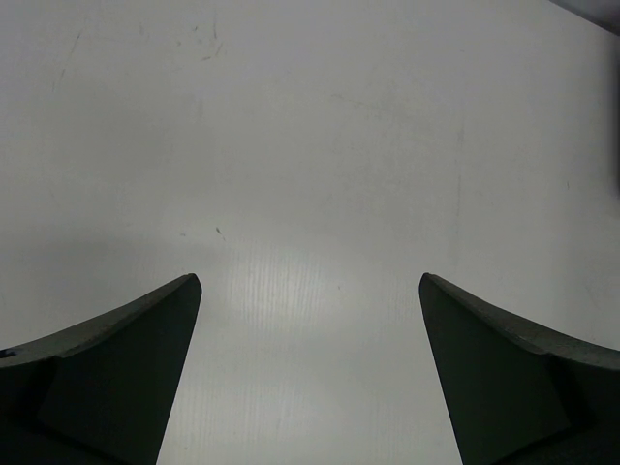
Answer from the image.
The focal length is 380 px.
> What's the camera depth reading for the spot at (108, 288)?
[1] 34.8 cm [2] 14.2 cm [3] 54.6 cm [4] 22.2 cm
[1] 34.8 cm
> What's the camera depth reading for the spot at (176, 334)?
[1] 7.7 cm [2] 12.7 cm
[2] 12.7 cm
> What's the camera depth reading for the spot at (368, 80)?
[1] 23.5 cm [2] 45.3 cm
[2] 45.3 cm
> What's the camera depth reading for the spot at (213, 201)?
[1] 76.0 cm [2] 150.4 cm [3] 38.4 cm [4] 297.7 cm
[3] 38.4 cm
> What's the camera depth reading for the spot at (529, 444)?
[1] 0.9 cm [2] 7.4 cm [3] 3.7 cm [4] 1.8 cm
[2] 7.4 cm
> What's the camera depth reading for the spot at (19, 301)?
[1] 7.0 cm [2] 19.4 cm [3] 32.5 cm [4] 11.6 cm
[3] 32.5 cm
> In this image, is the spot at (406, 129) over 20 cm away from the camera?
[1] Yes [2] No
[1] Yes
